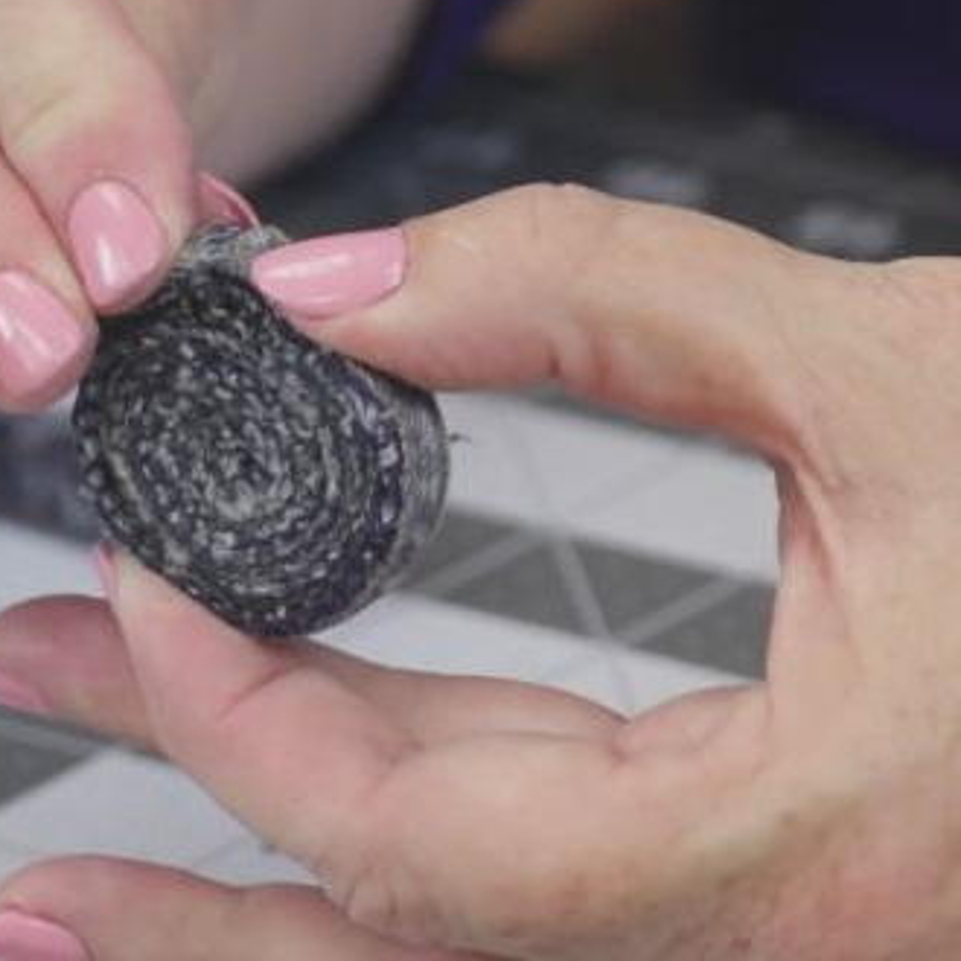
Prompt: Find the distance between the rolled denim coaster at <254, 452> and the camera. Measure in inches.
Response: 19.3 inches.

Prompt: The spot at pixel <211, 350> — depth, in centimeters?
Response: 49.3 centimeters.

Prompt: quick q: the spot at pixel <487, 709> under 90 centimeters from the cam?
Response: Yes.

